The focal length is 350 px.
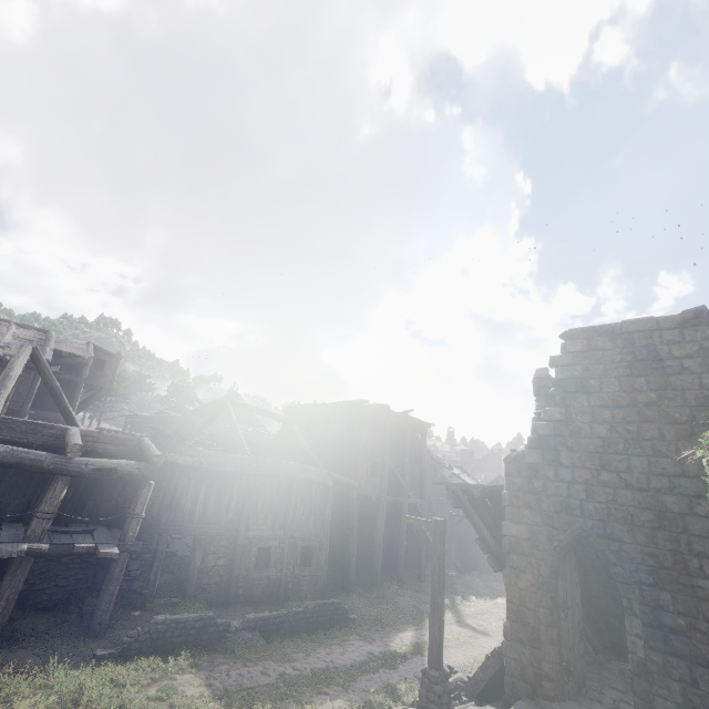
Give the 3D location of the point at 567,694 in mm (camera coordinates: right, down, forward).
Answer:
(5306, 8448, 8820)

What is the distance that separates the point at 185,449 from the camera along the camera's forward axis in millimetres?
14688

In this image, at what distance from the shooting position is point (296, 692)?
29.7 feet

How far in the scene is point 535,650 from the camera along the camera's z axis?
358 inches

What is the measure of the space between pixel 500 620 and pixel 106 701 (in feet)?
56.0

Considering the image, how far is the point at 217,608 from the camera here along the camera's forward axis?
13.6 meters

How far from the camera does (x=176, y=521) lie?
13914mm

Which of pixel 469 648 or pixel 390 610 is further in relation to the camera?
pixel 390 610

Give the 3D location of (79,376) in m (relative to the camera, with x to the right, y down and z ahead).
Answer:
(-21.14, 1.66, 27.22)

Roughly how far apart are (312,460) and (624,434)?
14975mm

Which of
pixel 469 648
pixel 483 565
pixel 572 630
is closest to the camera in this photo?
pixel 572 630

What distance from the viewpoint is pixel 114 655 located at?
30.2 ft

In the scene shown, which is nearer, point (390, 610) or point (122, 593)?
point (122, 593)

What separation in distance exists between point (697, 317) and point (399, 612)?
17.1 metres

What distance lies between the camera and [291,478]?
698 inches

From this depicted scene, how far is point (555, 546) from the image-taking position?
9461mm

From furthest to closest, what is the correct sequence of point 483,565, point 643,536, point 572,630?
point 483,565, point 572,630, point 643,536

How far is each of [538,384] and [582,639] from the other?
27.5ft

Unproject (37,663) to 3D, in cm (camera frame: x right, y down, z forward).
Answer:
(-713, 693, 796)

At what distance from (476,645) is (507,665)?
660 centimetres

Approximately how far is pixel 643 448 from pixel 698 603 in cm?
327

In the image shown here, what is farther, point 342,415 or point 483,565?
point 483,565

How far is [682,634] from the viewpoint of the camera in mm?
7633
